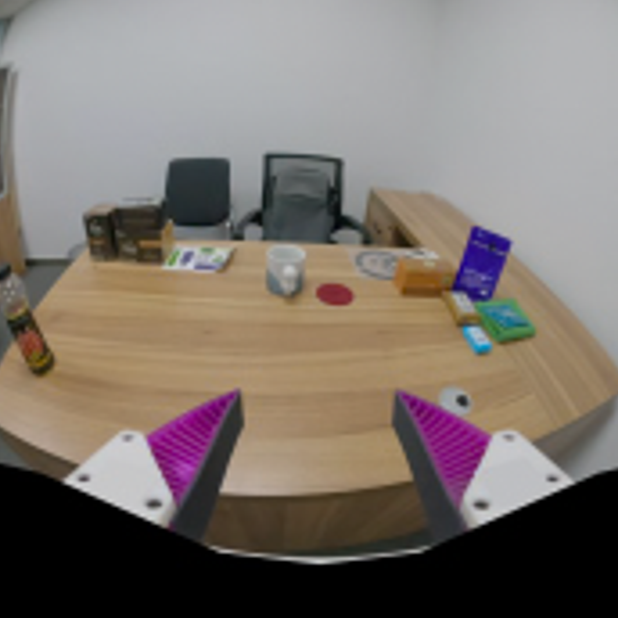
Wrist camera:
Which is farther from the spot the photo was taken from, the curved wooden desk located at (242,328) or the spot at pixel (386,285)?
Answer: the spot at pixel (386,285)
Given the small pale cup located at (285,278) and the spot at pixel (195,400), return the one farther from the camera.
Answer: the small pale cup located at (285,278)
What is the depth value of the spot at pixel (220,429)? A rough figure will do. Don't use digits.
Answer: one hundred eighteen millimetres
Taking depth into account, what's the distance between the small pale cup located at (285,278) and the spot at pixel (386,285)? A rough figure will do. Don't use digits.
Answer: two hundred ninety-one millimetres
Depth reading at the spot at pixel (429,224)? A rough figure will do. Don't use digits.
Answer: one thousand two hundred fifty-five millimetres
